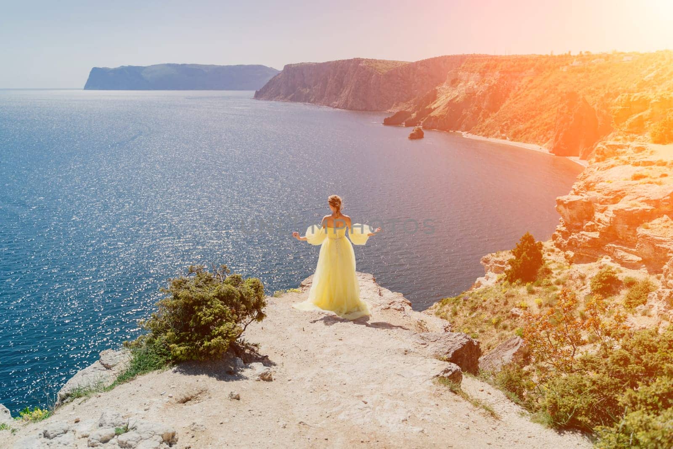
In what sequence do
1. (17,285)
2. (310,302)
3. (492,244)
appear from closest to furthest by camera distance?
1. (310,302)
2. (17,285)
3. (492,244)

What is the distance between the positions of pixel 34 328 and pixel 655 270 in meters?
35.6

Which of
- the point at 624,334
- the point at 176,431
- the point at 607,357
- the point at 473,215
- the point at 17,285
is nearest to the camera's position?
the point at 176,431

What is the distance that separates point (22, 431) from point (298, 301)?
859cm

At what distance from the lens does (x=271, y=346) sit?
10.7 m

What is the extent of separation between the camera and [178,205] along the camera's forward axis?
4941cm

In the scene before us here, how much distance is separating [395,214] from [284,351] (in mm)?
40987

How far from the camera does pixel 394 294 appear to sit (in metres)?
16.4

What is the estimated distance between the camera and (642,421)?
19.5 ft

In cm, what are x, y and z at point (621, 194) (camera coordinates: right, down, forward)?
(1847, -194, 2642)

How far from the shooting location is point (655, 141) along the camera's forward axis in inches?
1277

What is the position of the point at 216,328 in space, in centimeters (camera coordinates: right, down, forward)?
(-272, 235, 927)

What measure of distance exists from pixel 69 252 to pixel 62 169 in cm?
3775

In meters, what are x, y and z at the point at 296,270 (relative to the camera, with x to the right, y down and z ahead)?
(-3.44, 4.00, 35.25)

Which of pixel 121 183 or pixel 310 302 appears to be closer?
pixel 310 302

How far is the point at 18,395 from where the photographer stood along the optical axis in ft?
65.2

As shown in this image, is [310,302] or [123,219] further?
[123,219]

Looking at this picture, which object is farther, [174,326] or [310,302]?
[310,302]

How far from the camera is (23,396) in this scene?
781 inches

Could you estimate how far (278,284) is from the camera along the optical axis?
32.9 meters

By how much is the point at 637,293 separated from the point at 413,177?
50.7 m

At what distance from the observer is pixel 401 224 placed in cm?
4706

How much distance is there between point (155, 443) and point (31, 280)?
101 feet
